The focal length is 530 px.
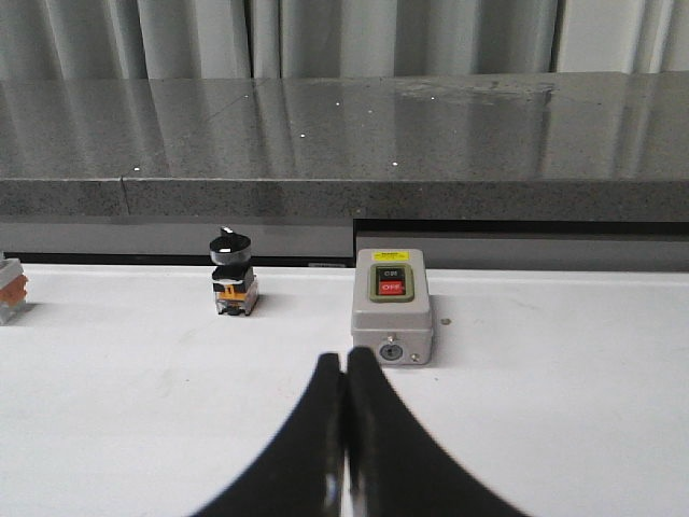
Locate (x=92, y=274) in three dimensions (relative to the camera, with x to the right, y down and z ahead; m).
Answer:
(-0.252, 0.028, 0.540)

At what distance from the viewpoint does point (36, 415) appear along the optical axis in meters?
0.36

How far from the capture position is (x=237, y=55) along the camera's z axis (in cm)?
103.6

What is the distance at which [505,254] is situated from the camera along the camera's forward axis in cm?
51.9

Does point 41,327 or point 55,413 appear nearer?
point 55,413

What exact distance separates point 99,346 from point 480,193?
34.9cm

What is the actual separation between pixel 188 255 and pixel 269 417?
0.25 metres

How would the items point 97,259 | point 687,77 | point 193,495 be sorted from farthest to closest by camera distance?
point 687,77 > point 97,259 > point 193,495

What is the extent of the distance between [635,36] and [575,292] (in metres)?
0.70

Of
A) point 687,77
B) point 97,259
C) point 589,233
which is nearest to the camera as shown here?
point 589,233

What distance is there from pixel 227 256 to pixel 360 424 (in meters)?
0.37

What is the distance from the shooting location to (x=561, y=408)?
353 millimetres

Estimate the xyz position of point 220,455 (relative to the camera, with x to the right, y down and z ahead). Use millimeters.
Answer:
(-74, 129, 329)

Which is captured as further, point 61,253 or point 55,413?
point 61,253

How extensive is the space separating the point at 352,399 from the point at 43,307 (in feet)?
1.58

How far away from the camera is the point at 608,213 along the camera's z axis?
47.5 centimetres

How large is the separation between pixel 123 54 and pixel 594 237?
37.74 inches

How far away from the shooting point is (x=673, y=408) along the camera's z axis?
0.35 metres

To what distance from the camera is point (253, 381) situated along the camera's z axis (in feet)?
1.27

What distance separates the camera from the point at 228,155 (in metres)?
0.57

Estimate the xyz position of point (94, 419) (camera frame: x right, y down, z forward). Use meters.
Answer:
(-0.165, 0.116, 0.358)

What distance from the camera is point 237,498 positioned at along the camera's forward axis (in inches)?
2.51
